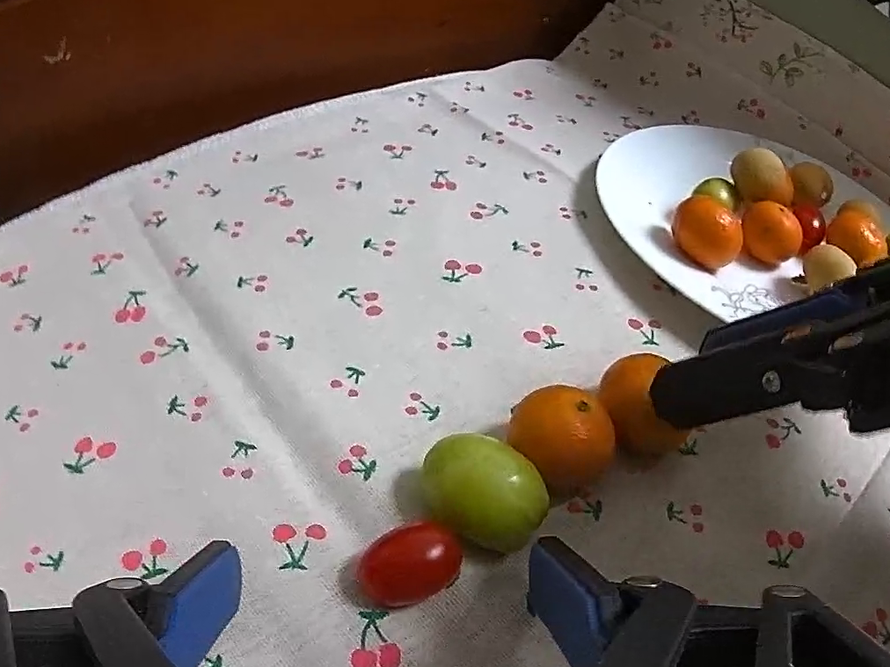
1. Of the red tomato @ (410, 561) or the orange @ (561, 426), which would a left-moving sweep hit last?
the red tomato
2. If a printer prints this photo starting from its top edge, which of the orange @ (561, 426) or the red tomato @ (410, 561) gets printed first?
the orange
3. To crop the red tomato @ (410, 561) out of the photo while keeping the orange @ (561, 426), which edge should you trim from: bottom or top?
bottom
